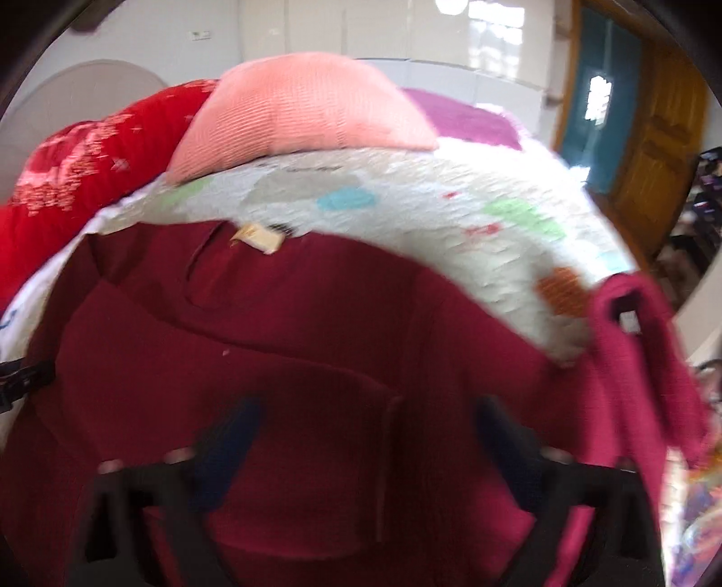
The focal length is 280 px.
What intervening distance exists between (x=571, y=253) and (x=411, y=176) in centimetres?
19.6

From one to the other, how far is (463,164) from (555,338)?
0.300 m

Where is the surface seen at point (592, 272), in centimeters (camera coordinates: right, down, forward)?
(20.5, -4.2, 18.3)

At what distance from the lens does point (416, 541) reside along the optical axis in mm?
81

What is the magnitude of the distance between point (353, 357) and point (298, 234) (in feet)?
0.420

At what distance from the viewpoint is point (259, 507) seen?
3.49 inches

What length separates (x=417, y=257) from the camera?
19.0cm

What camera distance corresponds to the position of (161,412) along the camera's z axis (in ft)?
0.380

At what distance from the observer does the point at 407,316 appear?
6.04 inches

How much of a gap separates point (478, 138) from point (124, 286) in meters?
0.601

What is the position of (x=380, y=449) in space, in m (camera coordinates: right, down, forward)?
(0.008, 0.056, 0.111)

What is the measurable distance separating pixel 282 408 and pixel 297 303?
0.066 m

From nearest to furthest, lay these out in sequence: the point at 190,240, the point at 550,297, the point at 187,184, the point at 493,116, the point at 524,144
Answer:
the point at 550,297 → the point at 190,240 → the point at 187,184 → the point at 524,144 → the point at 493,116

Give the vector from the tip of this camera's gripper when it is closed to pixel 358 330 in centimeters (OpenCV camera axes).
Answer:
(-0.3, -3.1, 2.1)

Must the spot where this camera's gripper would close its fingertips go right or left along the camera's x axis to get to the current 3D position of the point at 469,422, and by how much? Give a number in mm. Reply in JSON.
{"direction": "right", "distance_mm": 46}

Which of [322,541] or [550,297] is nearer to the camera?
[322,541]

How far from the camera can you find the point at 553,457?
6.1 cm

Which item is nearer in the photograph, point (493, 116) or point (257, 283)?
point (257, 283)

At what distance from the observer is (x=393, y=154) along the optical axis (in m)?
0.341

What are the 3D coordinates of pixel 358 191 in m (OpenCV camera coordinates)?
(-0.004, -0.130, 0.262)

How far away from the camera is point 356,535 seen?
3.34 inches

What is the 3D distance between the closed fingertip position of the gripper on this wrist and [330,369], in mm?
21

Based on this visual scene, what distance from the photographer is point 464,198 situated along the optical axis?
256mm

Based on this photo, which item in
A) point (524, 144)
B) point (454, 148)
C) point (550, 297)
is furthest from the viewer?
point (524, 144)

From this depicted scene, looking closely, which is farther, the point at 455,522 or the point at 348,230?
the point at 348,230

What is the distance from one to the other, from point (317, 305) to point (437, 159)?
31.4cm

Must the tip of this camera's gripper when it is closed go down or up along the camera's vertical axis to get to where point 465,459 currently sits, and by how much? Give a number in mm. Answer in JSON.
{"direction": "down", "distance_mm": 21}
